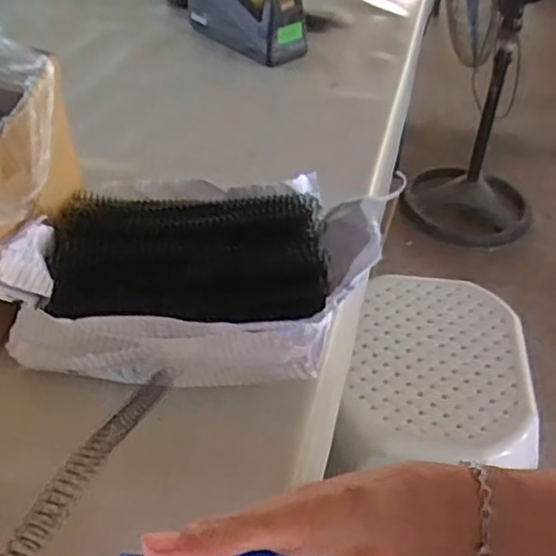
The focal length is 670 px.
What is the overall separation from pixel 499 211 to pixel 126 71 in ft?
3.99

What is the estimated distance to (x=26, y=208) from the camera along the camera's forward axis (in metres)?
0.57

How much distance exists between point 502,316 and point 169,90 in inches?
20.96

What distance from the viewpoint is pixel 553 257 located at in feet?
5.64

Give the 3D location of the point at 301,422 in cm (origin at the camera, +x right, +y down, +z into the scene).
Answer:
(1.7, 10.5, 48.7)

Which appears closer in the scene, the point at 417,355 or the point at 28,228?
the point at 28,228

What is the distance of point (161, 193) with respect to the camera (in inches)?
26.81

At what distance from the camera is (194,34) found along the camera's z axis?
99.3 cm

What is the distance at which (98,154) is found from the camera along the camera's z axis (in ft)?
2.48

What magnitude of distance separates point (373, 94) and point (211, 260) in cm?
41.7

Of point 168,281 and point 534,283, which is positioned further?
point 534,283

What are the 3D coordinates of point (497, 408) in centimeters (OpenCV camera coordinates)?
(26.6, 15.8, 81.0)

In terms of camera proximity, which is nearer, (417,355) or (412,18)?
(417,355)

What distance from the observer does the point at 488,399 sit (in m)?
0.82

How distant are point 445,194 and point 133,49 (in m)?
1.11

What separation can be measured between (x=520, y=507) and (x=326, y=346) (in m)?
0.23

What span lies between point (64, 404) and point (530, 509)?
32.4 cm

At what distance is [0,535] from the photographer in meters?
0.43

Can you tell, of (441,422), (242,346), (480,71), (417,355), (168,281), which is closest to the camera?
(242,346)

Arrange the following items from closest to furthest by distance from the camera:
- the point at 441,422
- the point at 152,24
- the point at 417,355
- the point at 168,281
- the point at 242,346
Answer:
the point at 242,346
the point at 168,281
the point at 441,422
the point at 417,355
the point at 152,24

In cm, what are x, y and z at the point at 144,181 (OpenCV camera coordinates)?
(-13.5, -9.7, 68.2)

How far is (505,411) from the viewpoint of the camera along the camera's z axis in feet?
2.65

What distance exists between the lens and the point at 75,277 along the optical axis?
542 millimetres
